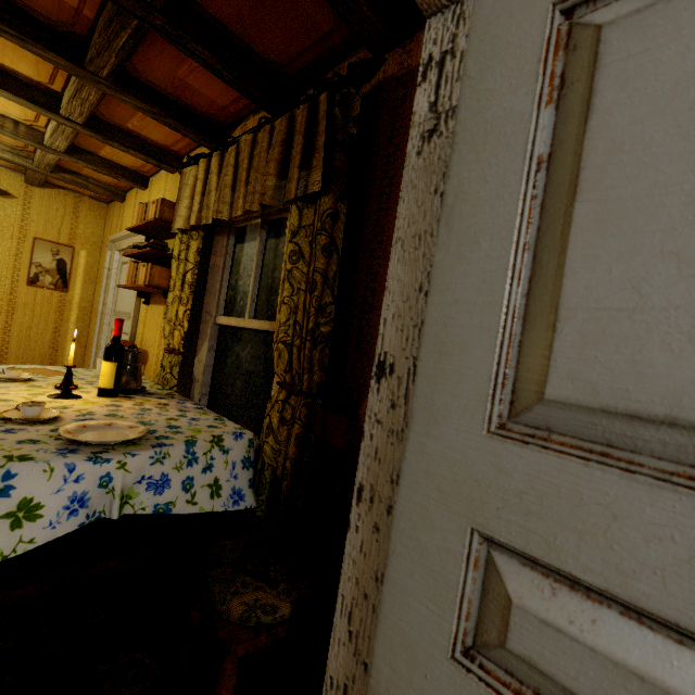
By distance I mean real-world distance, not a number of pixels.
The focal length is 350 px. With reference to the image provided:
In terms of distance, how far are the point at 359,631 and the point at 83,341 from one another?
5813 millimetres

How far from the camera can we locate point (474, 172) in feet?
2.01

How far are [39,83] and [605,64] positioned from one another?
3599mm

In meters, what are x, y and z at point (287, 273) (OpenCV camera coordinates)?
(-0.30, -0.36, 1.70)

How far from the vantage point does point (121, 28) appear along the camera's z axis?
177cm

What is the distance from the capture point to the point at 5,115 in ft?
9.95

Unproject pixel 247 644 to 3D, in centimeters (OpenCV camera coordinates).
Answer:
(-27, 80, 93)

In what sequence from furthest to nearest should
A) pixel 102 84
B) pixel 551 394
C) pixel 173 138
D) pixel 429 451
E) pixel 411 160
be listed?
pixel 173 138 > pixel 102 84 > pixel 411 160 > pixel 429 451 > pixel 551 394

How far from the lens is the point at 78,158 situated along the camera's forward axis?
11.2 feet

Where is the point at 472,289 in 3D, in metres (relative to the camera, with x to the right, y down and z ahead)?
(0.21, -0.10, 0.59)

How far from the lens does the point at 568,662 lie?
455 millimetres

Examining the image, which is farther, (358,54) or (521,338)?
(358,54)

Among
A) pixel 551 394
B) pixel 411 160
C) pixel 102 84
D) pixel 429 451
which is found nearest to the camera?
pixel 551 394

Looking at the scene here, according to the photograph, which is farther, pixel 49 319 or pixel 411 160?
pixel 49 319

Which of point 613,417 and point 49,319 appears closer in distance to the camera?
point 613,417

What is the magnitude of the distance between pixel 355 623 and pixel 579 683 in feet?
1.37

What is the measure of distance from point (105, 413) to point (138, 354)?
630 mm

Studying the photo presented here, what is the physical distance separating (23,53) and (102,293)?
291 centimetres

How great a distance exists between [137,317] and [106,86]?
207 cm

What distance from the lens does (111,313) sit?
4.54 meters

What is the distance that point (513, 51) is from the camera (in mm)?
589

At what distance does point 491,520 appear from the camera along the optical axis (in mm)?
535

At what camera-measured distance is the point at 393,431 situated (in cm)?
71
